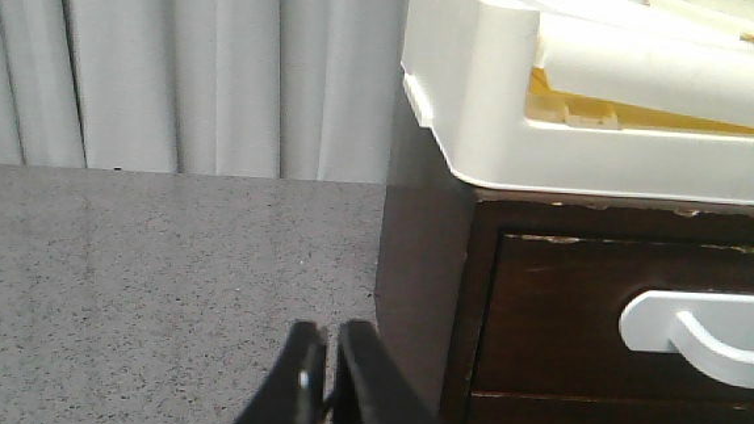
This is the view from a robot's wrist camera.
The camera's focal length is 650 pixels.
Reading the camera's view from left to right, is the gripper reached after the white handle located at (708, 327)?
Answer:
no
Suppose the white handle stays put and the gripper edges left from the camera's view. Does the gap between them shrink?
Answer:
no
